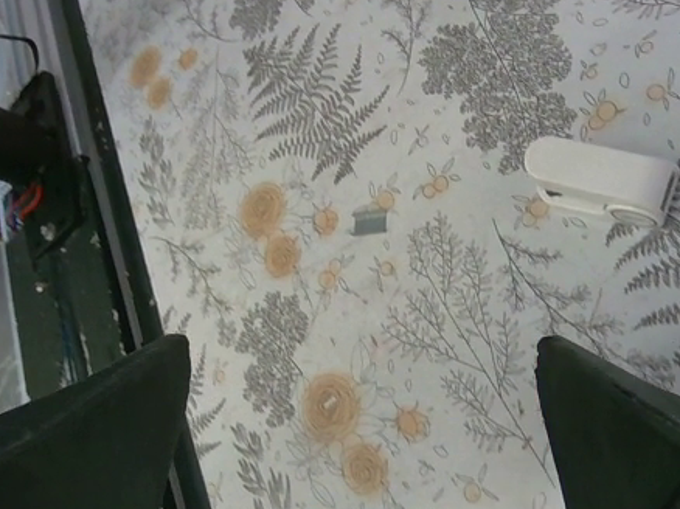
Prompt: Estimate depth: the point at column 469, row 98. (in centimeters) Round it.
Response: 36 centimeters.

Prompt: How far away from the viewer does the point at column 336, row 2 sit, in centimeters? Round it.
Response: 44 centimeters.

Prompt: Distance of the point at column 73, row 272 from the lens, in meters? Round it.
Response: 0.53 meters.

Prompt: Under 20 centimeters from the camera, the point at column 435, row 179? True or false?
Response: False.

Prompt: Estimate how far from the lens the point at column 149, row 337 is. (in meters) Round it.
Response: 0.46 meters.

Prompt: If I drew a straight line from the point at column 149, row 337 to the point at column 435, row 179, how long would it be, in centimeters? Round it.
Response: 25 centimeters.

